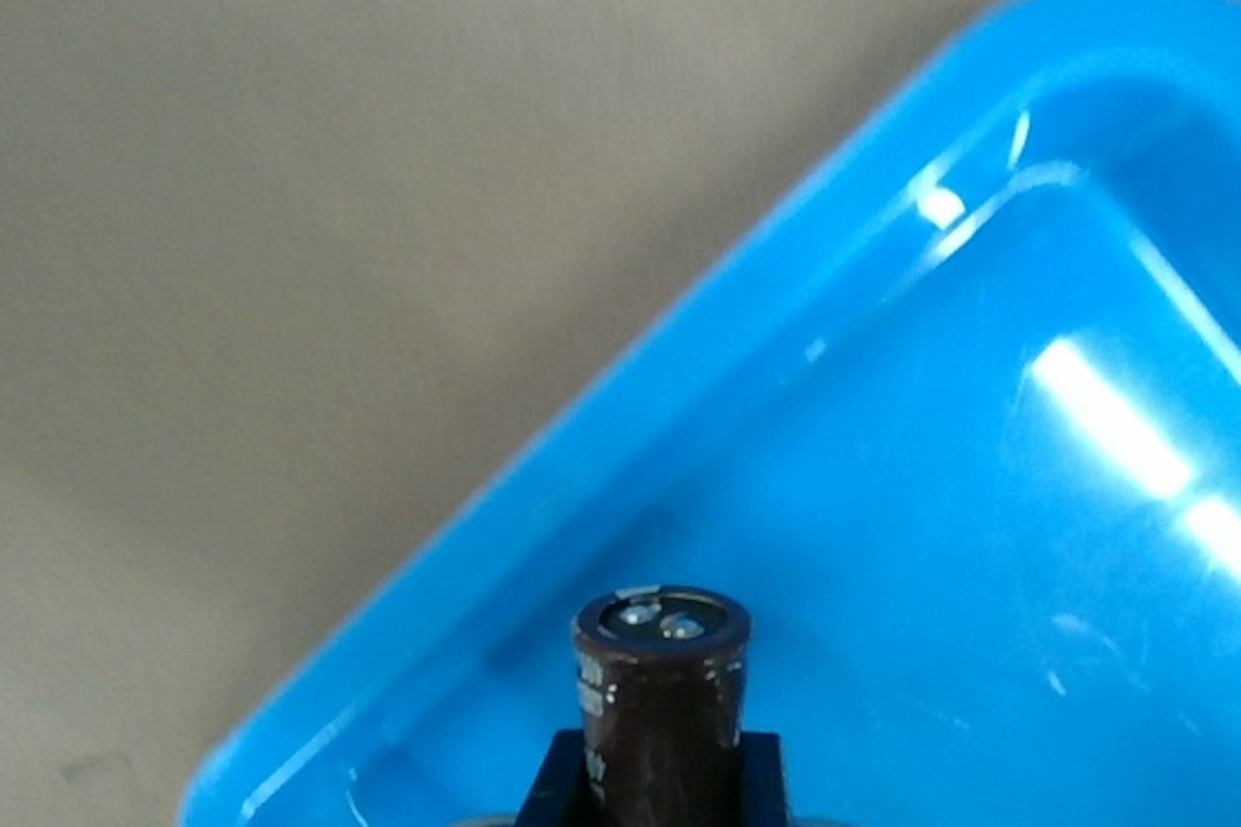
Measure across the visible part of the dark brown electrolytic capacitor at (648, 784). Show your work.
Real size ~ 2.3 cm
Endpoints: (591, 784), (736, 784)
Size in pixels = 736 - 591 = 145 px
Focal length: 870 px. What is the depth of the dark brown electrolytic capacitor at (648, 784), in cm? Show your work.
Depth = focal length * real size / size in pixels = 870 * 2.3 / 145 = 13.8 cm
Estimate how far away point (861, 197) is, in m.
0.133
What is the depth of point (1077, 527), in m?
0.174
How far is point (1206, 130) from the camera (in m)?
0.134
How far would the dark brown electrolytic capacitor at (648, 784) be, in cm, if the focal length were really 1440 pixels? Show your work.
Depth = focal length * real size / size in pixels = 1440 * 2.3 / 145 = 22.8 cm
